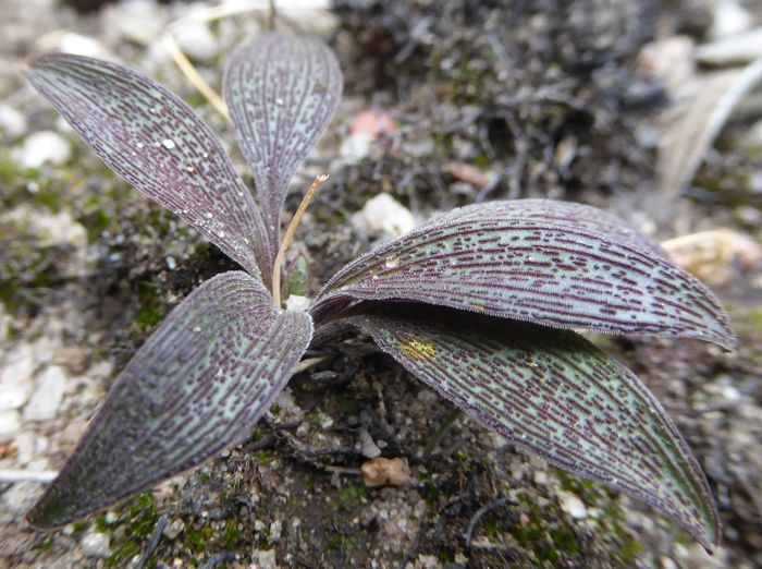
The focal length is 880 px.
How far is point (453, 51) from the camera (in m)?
0.148
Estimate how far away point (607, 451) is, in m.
0.082
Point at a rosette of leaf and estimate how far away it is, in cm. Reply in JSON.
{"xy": [397, 294], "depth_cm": 8.6}
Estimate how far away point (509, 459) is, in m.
0.101
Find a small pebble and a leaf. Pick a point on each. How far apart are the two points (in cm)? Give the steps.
Small pebble: pixel (47, 395), depth ≈ 10.8 cm
Leaf: pixel (537, 271), depth ≈ 8.5 cm
Difference in the image plane ≈ 5.8 cm
Depth difference = 10.8 - 8.5 = 2.3 cm
Total distance = √(difference in the image plane² + depth difference²) = √(5.8² + 2.3²) = 6.2 cm
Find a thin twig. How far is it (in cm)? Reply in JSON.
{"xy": [291, 237], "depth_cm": 10.0}
